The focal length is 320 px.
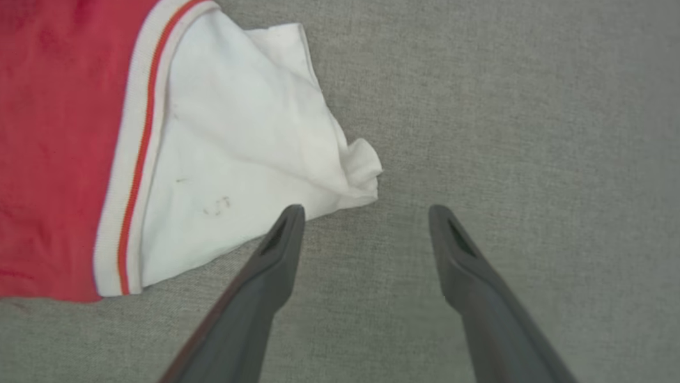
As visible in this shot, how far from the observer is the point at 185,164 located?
150mm

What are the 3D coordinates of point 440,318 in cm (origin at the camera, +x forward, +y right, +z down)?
(15.9, 5.3, 6.7)

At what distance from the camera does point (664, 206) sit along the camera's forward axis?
6.87 inches

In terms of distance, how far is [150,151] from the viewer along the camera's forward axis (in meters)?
0.15

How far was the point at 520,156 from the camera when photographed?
0.17m

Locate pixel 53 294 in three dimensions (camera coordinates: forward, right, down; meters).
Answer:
(0.144, -0.131, 0.047)

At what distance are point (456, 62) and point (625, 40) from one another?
5.04 inches

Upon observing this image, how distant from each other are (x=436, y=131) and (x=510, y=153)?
0.04 m

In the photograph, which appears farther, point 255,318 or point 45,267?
point 45,267

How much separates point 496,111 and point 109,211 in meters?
0.20

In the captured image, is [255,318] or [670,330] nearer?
[255,318]

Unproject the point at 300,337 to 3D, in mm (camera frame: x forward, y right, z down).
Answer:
(155, -20, 72)

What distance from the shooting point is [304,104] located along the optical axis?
0.14 meters

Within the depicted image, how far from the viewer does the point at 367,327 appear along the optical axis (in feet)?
0.52

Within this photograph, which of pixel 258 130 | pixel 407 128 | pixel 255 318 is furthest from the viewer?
pixel 407 128

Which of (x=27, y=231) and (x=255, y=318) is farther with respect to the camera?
(x=27, y=231)

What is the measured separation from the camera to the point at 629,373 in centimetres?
16.3

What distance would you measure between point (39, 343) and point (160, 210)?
8.8 centimetres

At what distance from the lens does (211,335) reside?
0.215 feet

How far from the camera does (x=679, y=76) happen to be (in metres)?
0.19

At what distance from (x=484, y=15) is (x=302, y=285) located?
18.6 cm

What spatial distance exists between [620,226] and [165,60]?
0.843ft

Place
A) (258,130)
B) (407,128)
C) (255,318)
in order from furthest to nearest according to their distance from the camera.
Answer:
(407,128) > (258,130) > (255,318)
